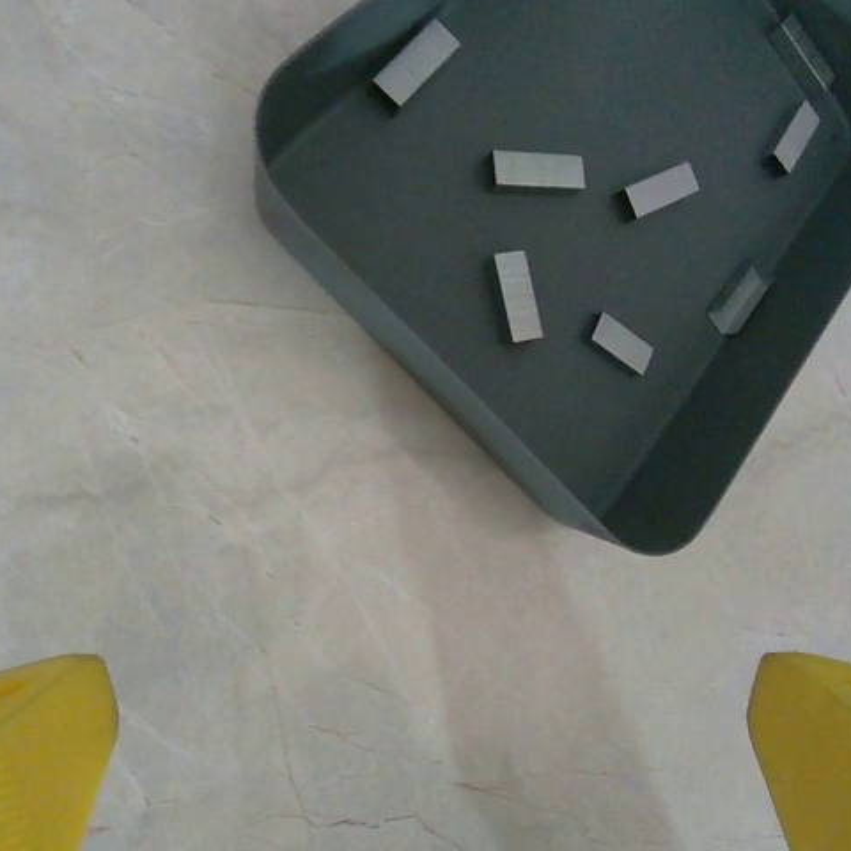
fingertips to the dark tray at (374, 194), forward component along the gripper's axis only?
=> 0.173 meters.
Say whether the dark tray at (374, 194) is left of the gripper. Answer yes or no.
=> Yes.
